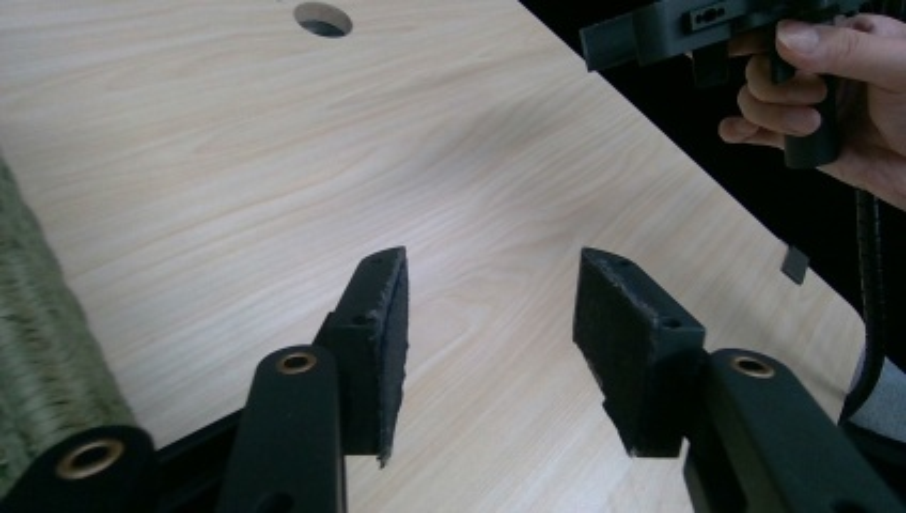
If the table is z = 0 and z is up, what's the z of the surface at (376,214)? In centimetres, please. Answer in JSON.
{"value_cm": 0.0}
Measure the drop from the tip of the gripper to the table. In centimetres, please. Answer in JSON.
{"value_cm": 15.7}
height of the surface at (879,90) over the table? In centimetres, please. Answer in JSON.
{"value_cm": 18.0}
